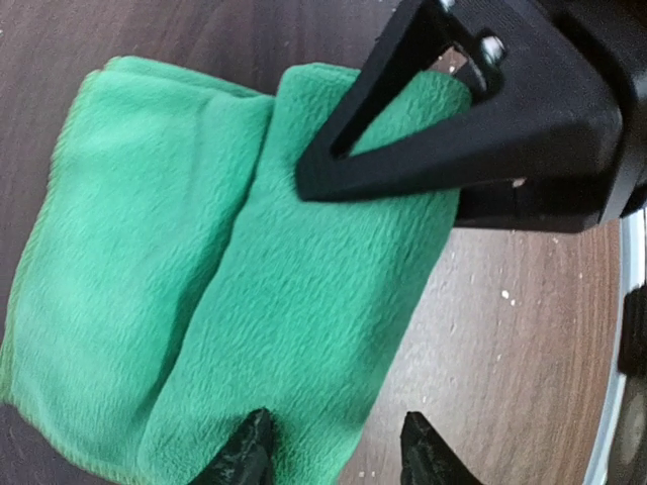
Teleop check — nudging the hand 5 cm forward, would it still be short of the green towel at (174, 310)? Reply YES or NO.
NO

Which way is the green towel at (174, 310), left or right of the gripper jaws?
Left.

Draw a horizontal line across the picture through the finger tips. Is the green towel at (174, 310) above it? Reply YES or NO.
YES.

